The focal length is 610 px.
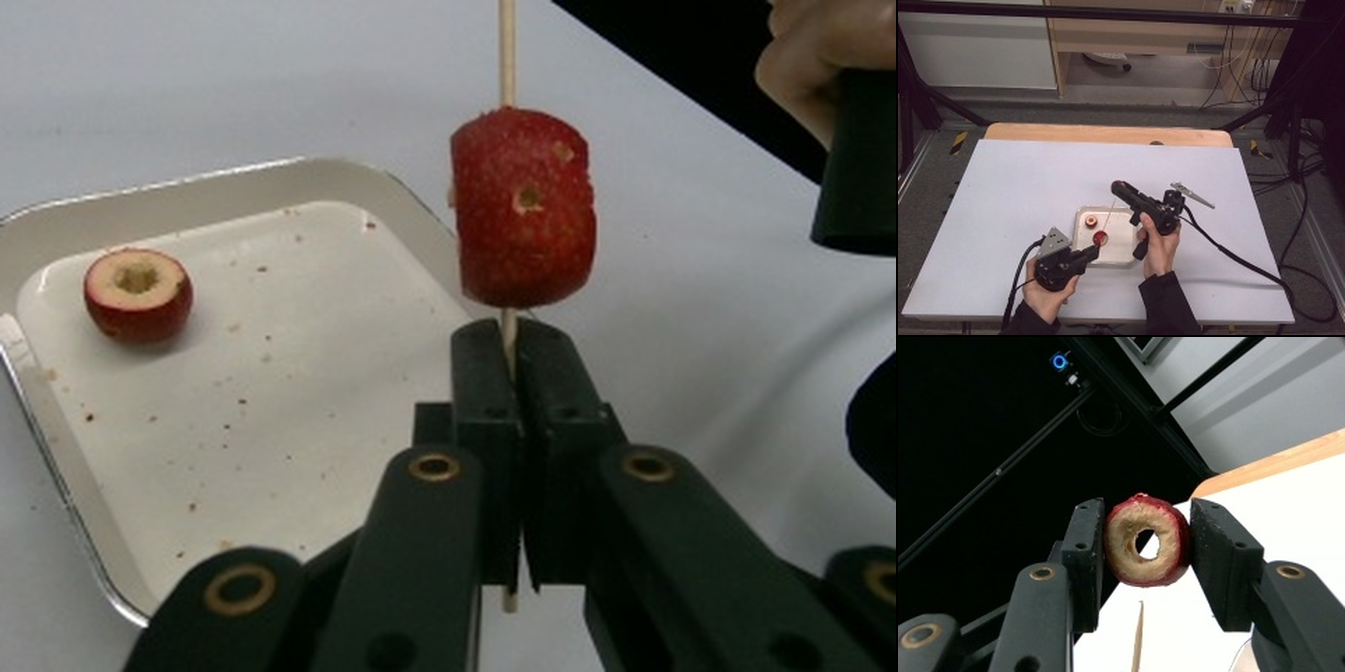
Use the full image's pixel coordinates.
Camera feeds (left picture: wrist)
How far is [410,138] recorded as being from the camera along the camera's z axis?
0.31m

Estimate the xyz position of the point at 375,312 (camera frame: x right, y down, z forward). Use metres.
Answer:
(-0.026, -0.009, 0.221)

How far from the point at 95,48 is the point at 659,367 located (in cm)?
29.8

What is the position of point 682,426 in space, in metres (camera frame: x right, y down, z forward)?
(0.089, 0.035, 0.231)

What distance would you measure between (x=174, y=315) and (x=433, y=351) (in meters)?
0.09

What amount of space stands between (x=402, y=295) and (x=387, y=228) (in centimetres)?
3.8

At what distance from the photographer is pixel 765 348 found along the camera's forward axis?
11.04 inches

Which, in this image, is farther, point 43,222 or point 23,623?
point 43,222

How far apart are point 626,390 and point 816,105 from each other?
0.12m

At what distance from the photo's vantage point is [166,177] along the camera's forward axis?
0.24 meters

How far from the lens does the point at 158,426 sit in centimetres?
16.7

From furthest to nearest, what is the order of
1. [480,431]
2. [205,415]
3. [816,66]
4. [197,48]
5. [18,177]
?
[197,48] → [18,177] → [205,415] → [816,66] → [480,431]

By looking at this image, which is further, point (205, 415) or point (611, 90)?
point (611, 90)

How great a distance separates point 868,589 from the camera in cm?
5.5

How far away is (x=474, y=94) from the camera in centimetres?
37.2

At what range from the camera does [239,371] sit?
0.613ft

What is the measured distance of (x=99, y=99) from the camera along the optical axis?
0.26 m
